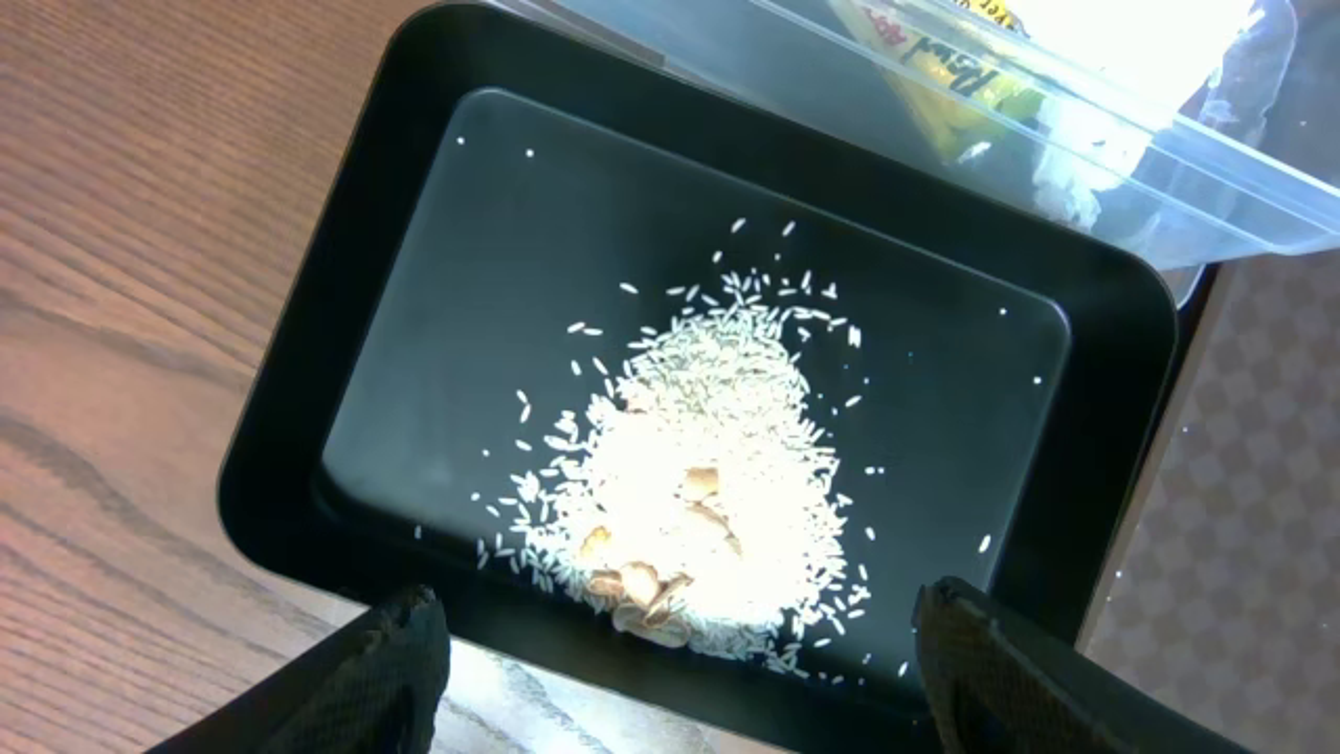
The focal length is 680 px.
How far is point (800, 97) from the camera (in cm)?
23.3
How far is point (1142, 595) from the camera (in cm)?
25.6
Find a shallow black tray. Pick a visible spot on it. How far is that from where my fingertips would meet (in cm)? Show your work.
Where the fingertips would meet: at (668, 619), depth ≈ 9.5 cm
Shallow black tray: at (482, 241), depth ≈ 24.6 cm
Forward = object depth - fingertip depth = 24.6 - 9.5 = 15.1 cm
Right of the fingertips ≈ -6.9 cm
Down from the fingertips ≈ -8.3 cm
Straight-line distance = sqrt(forward^2 + right^2 + down^2) = sqrt(15.1^2 + (-6.9)^2 + (-8.3)^2) = 18.6 cm
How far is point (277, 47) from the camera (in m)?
0.246
